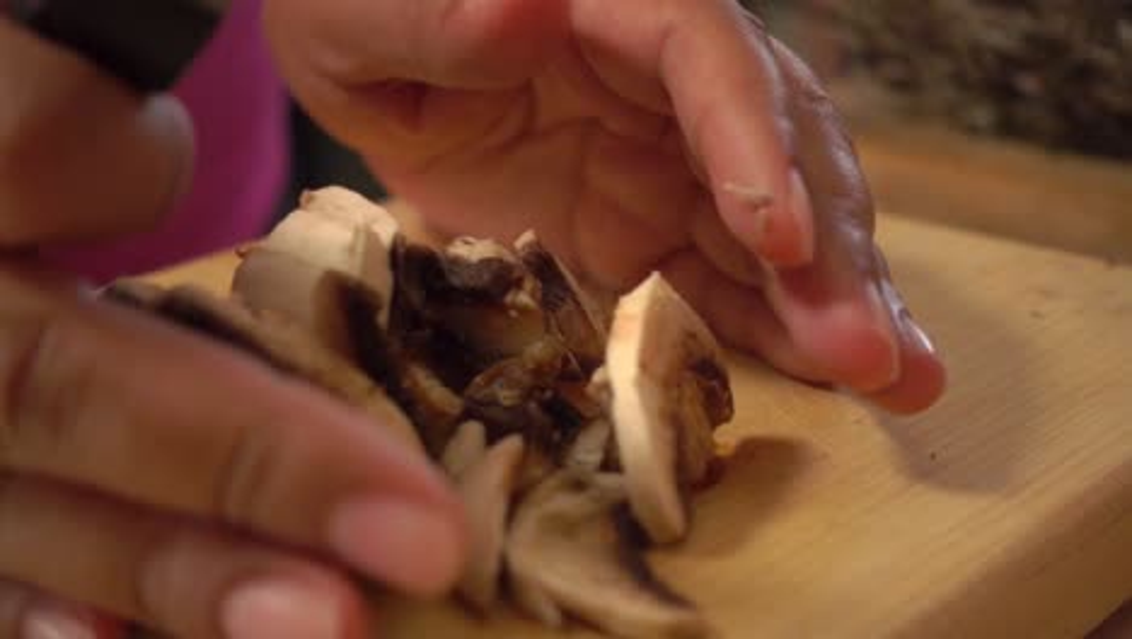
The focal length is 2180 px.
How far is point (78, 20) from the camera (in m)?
0.259
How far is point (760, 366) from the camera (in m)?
0.411
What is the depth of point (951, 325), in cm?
43.4
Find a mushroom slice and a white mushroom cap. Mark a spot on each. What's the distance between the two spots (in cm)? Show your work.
Mushroom slice: at (269, 347), depth ≈ 31.8 cm
White mushroom cap: at (659, 403), depth ≈ 33.5 cm
Offset across the image ≈ 5.8 cm
Depth offset = 33.5 - 31.8 = 1.7 cm
Total distance = sqrt(offset across the image^2 + depth offset^2) = sqrt(5.8^2 + 1.7^2) = 6.0 cm
